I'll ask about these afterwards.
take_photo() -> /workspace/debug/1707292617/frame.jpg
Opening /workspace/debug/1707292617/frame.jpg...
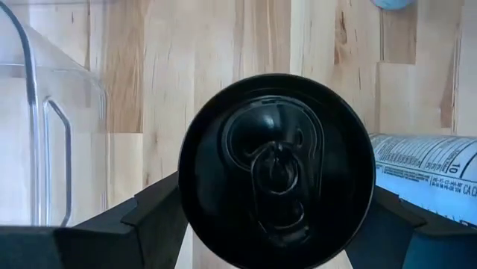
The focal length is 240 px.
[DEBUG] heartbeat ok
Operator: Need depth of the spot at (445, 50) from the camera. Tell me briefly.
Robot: Somewhere near 24.2 cm.
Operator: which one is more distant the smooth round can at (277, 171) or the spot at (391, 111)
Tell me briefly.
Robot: the spot at (391, 111)
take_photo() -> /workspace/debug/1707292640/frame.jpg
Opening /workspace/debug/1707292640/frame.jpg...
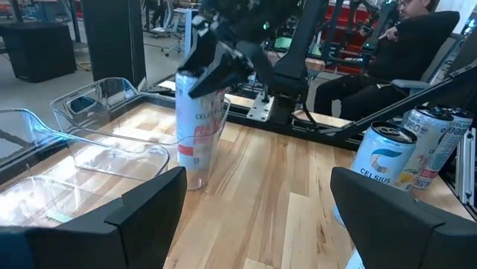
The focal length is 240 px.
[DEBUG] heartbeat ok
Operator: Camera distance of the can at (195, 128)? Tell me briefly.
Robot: Approximately 33.5 cm.
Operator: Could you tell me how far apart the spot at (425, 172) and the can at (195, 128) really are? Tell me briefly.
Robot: About 41.4 cm, straight-line.
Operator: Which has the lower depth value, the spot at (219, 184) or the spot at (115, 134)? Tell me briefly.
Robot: the spot at (219, 184)
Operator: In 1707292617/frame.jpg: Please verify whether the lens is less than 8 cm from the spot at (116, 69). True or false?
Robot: false
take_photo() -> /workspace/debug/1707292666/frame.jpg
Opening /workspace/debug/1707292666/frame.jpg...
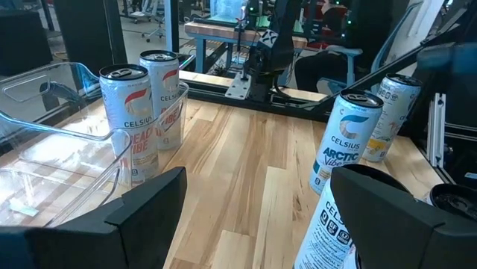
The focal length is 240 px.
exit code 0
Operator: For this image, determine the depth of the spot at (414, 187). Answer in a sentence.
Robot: It's roughly 40.9 cm from the lens.
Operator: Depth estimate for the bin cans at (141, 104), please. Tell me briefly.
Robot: Depth: 30.1 cm.
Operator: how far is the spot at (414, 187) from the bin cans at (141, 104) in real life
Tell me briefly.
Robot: approx 45.1 cm
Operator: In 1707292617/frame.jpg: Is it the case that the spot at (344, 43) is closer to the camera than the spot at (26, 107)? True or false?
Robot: false
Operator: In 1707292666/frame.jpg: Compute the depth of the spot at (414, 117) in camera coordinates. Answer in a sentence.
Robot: It's about 52.7 cm away.
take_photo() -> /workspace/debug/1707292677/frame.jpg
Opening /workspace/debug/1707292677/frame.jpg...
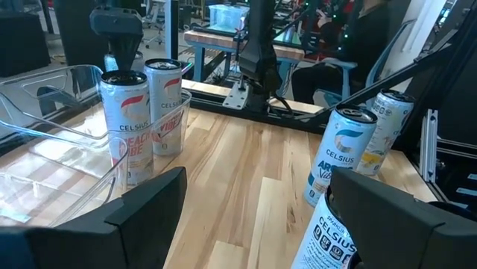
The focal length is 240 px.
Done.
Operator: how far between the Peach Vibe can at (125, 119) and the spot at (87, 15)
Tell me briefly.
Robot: Looks like 267.7 cm.
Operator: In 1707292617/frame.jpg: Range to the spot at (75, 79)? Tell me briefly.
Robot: Maybe 19.6 cm.
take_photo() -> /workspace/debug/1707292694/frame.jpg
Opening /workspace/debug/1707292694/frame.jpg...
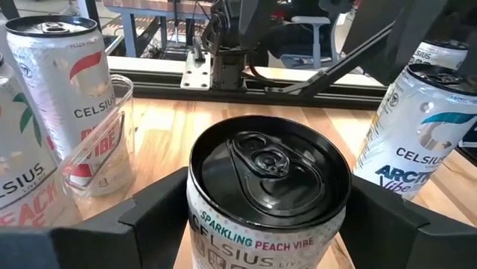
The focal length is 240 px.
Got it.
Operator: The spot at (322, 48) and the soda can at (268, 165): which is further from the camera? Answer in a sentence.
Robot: The spot at (322, 48), it's more distant.
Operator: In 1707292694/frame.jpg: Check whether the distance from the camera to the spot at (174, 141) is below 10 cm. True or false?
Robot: false
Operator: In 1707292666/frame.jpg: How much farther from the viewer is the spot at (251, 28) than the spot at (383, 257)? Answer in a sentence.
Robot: It's 150.3 cm farther away.
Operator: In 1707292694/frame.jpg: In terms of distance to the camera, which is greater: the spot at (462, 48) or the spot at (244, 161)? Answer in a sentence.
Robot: The spot at (462, 48) is the more distant one.
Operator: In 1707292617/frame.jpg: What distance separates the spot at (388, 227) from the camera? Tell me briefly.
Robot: About 6.6 cm.
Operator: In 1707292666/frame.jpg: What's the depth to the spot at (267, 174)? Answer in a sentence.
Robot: I'd estimate 40.0 cm.
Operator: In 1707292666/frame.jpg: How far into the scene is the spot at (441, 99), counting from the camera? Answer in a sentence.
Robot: It's about 48.8 cm away.
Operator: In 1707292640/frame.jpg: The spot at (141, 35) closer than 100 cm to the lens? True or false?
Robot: false
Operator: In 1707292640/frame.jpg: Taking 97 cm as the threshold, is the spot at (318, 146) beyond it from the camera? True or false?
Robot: false
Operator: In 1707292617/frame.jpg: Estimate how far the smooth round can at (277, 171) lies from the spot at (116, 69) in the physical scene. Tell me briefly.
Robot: roughly 17.8 cm
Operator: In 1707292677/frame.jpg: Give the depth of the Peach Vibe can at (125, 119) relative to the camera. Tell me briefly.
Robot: Looks like 29.6 cm.
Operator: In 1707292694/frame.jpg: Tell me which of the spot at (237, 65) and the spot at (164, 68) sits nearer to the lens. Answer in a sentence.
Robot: That would be the spot at (237, 65).
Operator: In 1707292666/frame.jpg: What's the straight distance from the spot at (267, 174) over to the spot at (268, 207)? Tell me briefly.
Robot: Just about 7.0 cm.
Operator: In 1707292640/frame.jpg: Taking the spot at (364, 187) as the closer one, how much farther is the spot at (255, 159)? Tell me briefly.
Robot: 40.4 cm more distance.
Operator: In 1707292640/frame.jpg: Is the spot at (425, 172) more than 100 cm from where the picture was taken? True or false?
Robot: false
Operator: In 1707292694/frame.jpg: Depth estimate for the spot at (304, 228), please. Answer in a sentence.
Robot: The depth is 6.6 cm.
